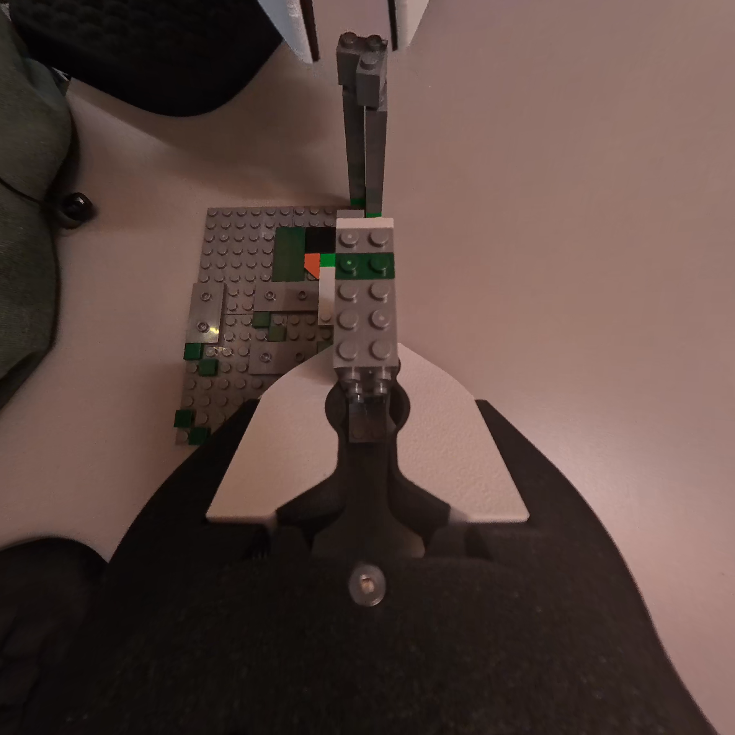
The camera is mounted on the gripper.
I'd like to know which is nearer the camera: pixel (79, 502) or the tall dark grey column at (364, 119). The tall dark grey column at (364, 119).
Report the depth value at pixel (454, 106). 189 mm.
In three-dimensional space, how far apart are pixel (226, 467) and the tall dark grey column at (364, 119)? 131 mm.
